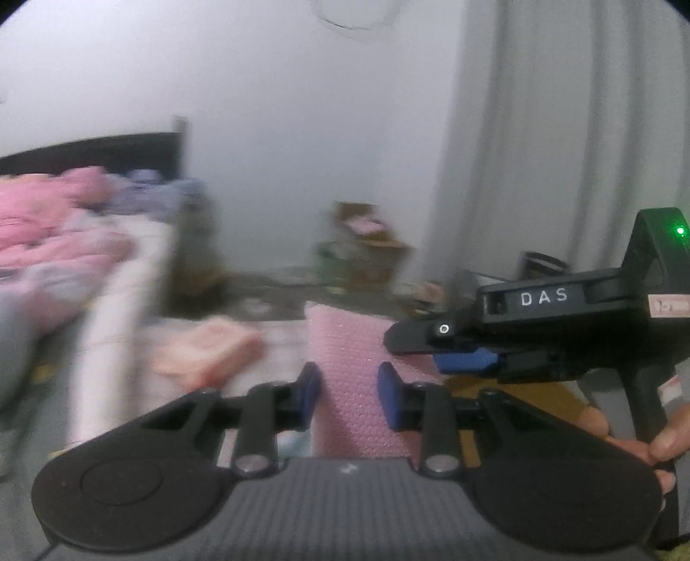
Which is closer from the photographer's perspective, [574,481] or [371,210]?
[574,481]

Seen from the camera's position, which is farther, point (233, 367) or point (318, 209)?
point (318, 209)

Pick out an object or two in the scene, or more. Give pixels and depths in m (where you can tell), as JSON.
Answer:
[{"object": "pink knitted sponge", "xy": [345, 341]}, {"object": "curtain", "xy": [561, 130], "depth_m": 1.128}, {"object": "peach cloth", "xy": [207, 354], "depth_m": 0.494}]

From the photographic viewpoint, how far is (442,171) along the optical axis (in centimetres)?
157.1

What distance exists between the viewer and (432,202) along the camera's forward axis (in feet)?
5.38

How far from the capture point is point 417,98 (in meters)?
1.60

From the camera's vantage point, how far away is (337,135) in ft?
5.99

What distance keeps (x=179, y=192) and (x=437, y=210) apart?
136.8 cm

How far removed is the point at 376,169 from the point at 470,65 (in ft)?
3.08

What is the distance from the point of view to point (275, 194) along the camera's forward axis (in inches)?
73.49

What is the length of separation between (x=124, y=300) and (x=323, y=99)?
5.464 feet

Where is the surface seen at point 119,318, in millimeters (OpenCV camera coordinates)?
(-447, 46, 509)

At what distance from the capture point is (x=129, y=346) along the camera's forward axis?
0.46 m

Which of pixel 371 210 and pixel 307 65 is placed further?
pixel 371 210

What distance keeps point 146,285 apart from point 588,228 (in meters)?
1.64

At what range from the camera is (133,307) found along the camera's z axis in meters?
0.57

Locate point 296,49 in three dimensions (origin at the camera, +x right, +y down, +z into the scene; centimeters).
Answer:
(-30.9, -145.2, 147.0)

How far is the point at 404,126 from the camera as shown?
1733 millimetres
